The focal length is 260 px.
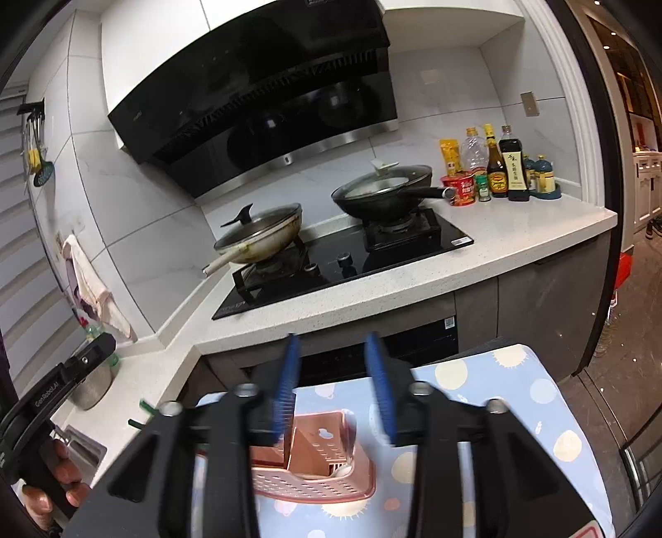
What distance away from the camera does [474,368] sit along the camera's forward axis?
339 millimetres

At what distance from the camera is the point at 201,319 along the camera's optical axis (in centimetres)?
74.3

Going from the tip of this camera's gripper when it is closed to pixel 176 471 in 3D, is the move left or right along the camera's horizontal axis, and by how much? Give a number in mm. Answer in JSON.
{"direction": "left", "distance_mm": 44}

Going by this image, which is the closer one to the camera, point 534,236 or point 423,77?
point 534,236

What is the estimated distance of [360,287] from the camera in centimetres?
58.1

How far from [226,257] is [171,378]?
336 mm

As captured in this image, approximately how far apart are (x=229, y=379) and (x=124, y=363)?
427mm

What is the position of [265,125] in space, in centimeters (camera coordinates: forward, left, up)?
(75.6, 23.3, 53.1)

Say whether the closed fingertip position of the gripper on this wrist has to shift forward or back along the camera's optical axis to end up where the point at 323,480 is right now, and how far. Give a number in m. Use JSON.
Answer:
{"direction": "forward", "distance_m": 0.062}

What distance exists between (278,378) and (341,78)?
0.869m

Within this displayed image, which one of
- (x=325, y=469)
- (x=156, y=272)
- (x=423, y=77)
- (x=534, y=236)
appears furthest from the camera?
(x=423, y=77)

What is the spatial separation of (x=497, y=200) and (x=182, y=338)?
1.153 metres

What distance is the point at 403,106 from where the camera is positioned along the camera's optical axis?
32.42 inches

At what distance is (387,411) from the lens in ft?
0.234

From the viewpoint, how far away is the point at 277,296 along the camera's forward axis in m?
0.679

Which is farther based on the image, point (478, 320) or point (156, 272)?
point (156, 272)

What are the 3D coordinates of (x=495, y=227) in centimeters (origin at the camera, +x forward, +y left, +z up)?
(59.7, -45.0, 14.1)

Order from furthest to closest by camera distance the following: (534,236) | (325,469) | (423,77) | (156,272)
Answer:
1. (423,77)
2. (156,272)
3. (534,236)
4. (325,469)

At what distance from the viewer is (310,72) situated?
1.894 feet

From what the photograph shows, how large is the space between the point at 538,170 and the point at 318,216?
0.898 m

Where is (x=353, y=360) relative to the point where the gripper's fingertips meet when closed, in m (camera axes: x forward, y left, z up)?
(0.501, -0.053, -0.172)

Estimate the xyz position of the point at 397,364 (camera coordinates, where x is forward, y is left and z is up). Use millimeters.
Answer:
(92, -25, -33)

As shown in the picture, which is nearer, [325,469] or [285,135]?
[325,469]

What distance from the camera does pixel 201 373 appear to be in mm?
613

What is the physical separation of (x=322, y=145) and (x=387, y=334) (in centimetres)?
70.2

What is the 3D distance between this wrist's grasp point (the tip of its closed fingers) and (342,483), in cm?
18.9

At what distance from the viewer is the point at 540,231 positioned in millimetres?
492
